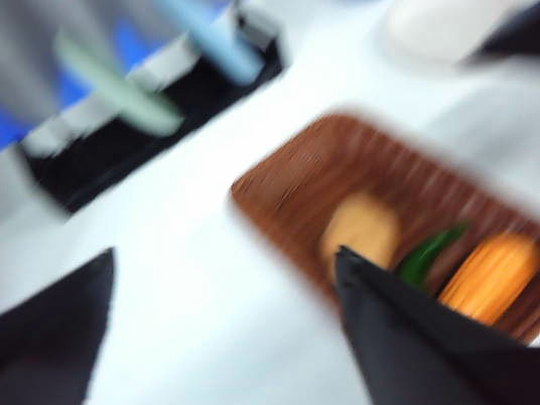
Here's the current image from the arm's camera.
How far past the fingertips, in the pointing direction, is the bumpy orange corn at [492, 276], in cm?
21.4 cm
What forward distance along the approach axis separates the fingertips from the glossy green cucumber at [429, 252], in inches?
10.5 in
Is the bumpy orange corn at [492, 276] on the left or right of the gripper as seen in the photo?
right
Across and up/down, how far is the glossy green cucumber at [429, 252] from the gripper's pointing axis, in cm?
19.4 cm to the right / 15.5 cm down
